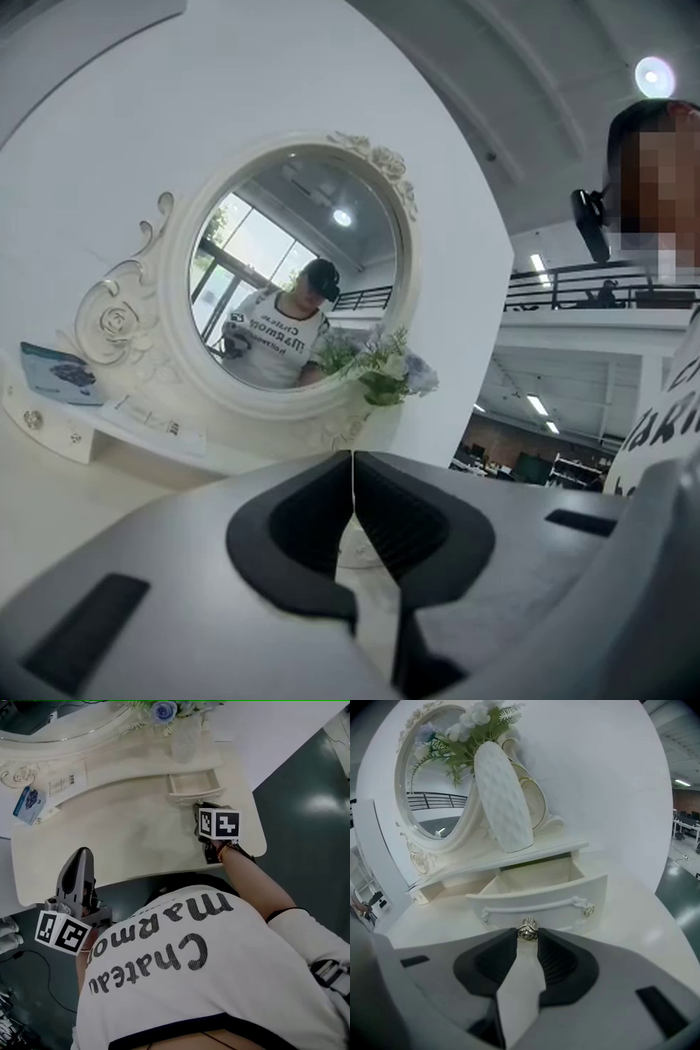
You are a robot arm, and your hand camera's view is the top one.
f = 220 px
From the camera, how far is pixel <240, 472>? 10.6 inches.
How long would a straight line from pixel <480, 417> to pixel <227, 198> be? 245.2 inches.
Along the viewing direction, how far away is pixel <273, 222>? 15.3 inches.
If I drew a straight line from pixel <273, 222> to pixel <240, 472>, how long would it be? 17.8 inches.
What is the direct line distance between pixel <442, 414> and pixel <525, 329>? 101.1 inches.
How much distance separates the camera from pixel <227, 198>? 12.9 inches.
